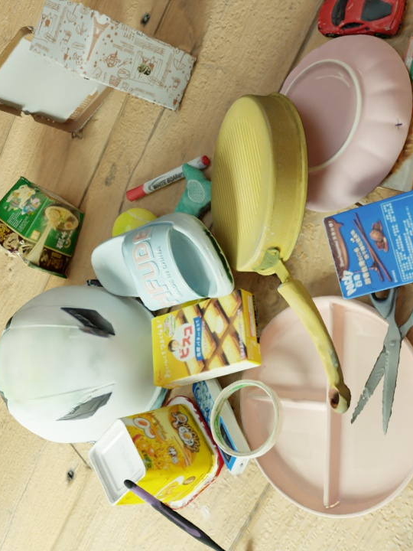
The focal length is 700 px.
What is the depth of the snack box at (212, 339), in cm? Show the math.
Edge pixels: (152, 351), (256, 326)
True size ≈ 12.6 cm
Size in pixels = √((256 - 152)² + (351 - 326)²) = 107 px
Depth = focal length × true size / size in pixels = 700 × 12.6 / 107 = 82.4 cm
